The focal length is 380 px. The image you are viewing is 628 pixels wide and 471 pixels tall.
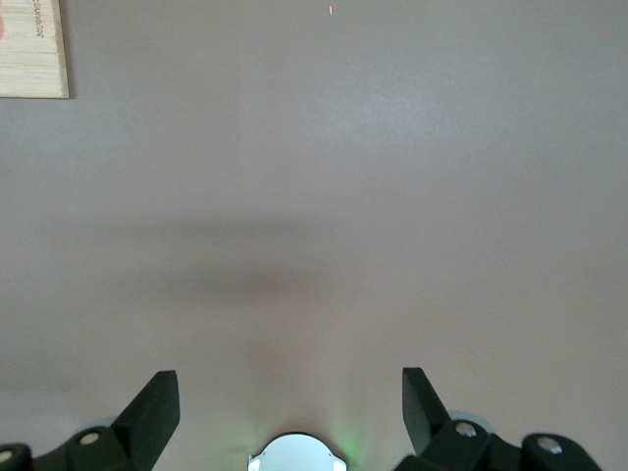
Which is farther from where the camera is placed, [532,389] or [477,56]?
[532,389]

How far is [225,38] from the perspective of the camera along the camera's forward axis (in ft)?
1.891

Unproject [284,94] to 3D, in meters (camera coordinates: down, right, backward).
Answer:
(-0.222, -0.050, -0.591)

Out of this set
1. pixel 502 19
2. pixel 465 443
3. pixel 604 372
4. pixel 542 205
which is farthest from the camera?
pixel 604 372

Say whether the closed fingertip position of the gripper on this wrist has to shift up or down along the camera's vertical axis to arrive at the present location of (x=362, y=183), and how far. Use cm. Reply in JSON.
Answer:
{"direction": "up", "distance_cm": 14.6}

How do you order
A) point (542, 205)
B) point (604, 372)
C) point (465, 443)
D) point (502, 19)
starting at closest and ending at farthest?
point (465, 443), point (502, 19), point (542, 205), point (604, 372)

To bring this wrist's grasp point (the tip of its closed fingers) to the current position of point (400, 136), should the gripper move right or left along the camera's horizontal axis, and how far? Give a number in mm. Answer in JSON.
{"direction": "right", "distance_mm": 145}

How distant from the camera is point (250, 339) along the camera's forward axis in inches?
26.73

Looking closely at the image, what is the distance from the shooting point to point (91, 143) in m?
0.614

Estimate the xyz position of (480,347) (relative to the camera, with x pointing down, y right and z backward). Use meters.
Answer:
(0.198, 0.292, -0.673)

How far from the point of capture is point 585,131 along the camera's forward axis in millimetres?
592

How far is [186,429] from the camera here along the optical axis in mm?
722

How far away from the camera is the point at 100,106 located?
0.602 meters

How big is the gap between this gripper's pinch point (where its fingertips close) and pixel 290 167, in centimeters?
48.4

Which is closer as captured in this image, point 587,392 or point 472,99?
point 472,99

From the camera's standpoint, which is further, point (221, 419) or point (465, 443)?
point (221, 419)

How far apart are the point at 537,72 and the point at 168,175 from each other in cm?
60.2

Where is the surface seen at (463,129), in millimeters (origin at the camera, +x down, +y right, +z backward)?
(-170, 232, -596)

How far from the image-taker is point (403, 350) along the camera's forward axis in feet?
2.223

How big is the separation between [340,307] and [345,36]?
1.430ft

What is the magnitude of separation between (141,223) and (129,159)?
0.107m

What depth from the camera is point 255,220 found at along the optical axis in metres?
0.634

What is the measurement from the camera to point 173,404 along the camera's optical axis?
14.6 cm

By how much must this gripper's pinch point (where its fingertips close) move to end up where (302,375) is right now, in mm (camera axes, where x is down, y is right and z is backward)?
(193, -14, -528)

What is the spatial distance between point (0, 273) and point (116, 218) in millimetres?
240

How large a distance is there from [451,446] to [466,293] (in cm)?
60.0

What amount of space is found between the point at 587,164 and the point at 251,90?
547 millimetres
